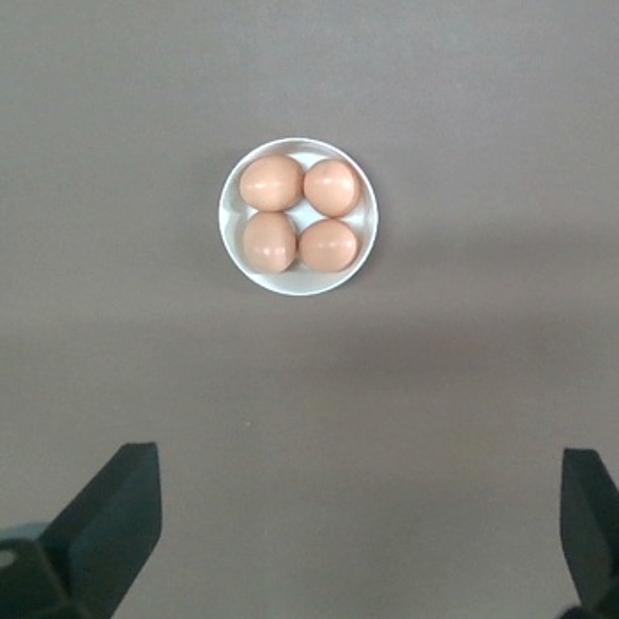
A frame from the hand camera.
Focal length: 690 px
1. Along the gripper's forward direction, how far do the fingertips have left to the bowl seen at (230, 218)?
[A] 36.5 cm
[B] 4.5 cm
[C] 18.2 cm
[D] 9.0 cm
A
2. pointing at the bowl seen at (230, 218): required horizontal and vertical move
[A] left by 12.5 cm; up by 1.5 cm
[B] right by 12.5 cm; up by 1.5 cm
A
